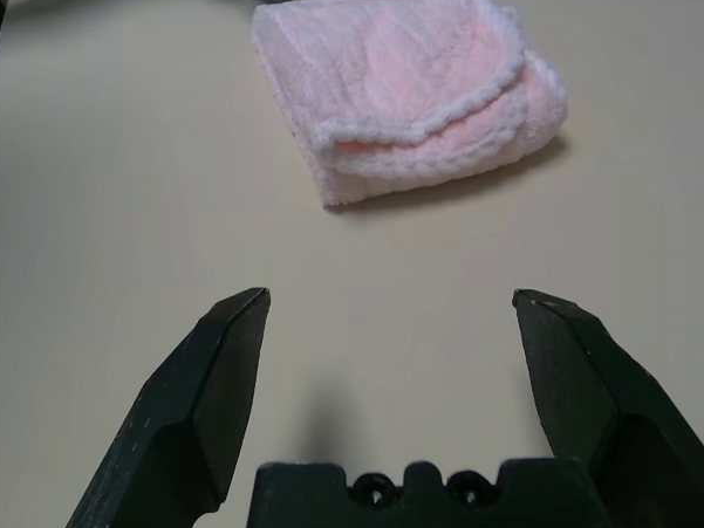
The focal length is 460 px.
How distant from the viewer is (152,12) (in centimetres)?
33.5

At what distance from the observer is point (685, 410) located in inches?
5.95

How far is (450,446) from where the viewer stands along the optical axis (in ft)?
0.47

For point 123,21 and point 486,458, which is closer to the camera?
point 486,458

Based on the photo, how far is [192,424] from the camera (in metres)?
0.07

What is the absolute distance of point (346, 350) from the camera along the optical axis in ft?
0.54

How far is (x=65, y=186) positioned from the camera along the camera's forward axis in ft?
0.72

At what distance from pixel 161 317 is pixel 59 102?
0.580ft

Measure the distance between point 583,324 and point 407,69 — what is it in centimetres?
16.6

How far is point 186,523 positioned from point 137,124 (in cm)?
22.7

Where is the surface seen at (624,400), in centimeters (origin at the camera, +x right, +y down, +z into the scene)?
(4.6, 2.3, 7.9)

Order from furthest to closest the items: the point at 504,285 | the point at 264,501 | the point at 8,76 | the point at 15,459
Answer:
the point at 8,76 > the point at 504,285 > the point at 15,459 > the point at 264,501

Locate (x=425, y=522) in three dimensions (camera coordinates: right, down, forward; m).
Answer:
(0.009, 0.031, 0.055)

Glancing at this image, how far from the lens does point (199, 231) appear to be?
200 mm

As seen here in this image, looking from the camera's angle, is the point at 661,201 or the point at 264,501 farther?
the point at 661,201

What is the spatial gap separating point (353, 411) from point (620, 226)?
14.2 cm

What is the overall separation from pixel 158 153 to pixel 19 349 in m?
0.11

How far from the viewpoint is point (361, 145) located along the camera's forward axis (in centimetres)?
19.6

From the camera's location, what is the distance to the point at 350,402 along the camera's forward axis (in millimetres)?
153

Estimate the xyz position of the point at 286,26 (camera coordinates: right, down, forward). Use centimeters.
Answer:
(-3.6, -13.0, 25.1)

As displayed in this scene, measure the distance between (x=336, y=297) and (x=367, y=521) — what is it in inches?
4.90

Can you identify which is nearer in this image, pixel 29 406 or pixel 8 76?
pixel 29 406

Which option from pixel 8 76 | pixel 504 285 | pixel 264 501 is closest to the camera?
pixel 264 501
